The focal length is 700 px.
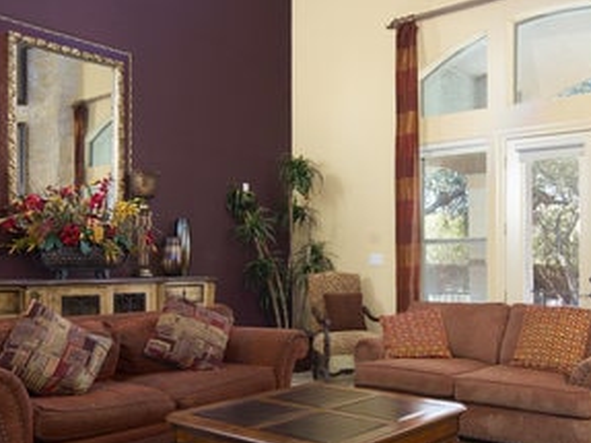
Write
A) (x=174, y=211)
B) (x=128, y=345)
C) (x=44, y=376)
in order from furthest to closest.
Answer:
(x=174, y=211), (x=128, y=345), (x=44, y=376)

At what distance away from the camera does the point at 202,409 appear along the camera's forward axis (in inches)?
133

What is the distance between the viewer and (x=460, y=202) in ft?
21.2

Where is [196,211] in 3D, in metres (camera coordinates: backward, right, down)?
(-6.83, -0.91, -0.10)

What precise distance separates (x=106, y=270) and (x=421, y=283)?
9.17 ft

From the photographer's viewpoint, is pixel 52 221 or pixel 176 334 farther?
pixel 52 221

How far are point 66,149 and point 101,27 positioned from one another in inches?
43.1

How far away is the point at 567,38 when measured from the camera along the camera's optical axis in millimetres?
5685

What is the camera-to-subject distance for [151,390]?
3.85m

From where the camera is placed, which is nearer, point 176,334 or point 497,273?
point 176,334

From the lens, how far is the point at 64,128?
5.83 m

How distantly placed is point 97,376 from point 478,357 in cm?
242

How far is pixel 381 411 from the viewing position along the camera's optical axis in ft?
10.6

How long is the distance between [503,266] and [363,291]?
1.61 meters

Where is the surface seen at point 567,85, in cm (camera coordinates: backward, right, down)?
(-564, 231, -115)

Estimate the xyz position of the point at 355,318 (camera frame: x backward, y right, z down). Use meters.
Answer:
(-6.66, 0.59, 0.92)

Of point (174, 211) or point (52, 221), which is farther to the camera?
point (174, 211)

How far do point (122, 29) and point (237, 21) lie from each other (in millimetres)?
1413

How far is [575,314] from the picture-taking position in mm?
4269

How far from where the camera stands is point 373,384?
4578 mm

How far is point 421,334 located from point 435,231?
2.03m

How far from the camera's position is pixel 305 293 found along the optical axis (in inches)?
291

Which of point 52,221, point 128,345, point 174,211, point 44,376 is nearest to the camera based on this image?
point 44,376
